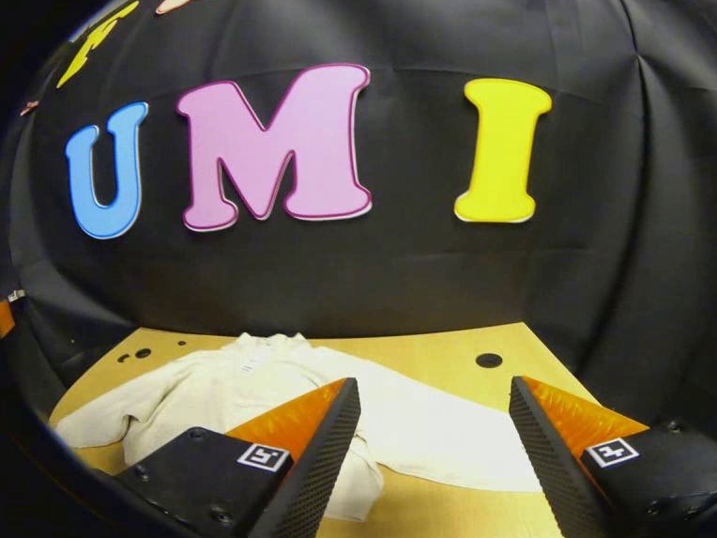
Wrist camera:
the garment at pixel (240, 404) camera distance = 18.1 in
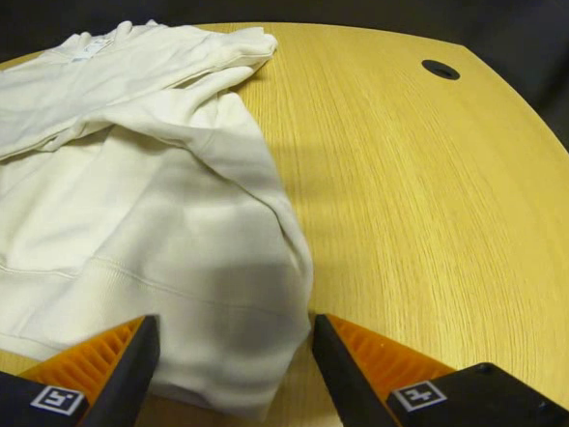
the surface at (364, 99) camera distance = 11.7 in
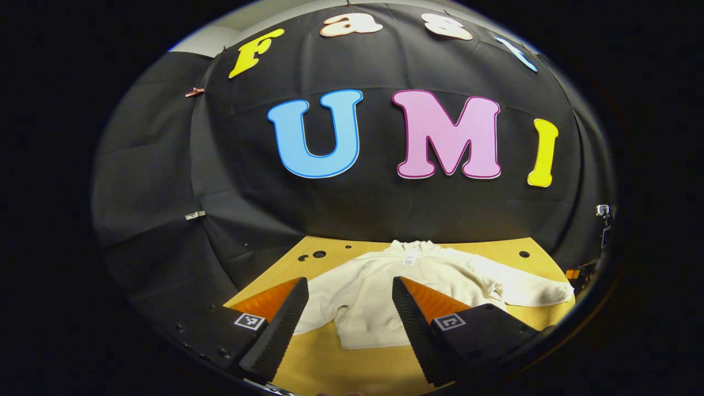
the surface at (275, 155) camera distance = 23.4 in
